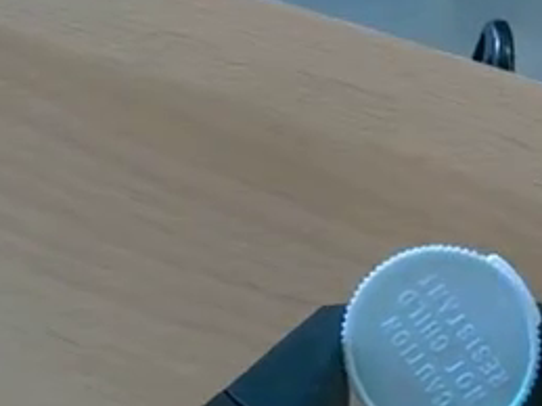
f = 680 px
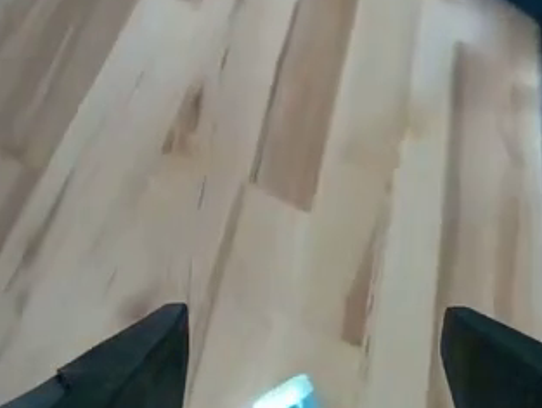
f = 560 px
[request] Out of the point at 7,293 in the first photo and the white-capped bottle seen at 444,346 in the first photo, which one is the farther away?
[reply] point at 7,293 in the first photo
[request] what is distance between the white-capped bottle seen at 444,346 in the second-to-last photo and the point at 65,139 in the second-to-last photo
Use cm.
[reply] 12.5
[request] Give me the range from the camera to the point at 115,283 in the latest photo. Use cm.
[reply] 24.9
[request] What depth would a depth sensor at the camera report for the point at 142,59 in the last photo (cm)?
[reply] 31.1
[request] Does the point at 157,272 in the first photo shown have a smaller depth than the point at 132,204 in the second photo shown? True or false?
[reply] True.
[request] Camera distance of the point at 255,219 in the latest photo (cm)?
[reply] 29.5
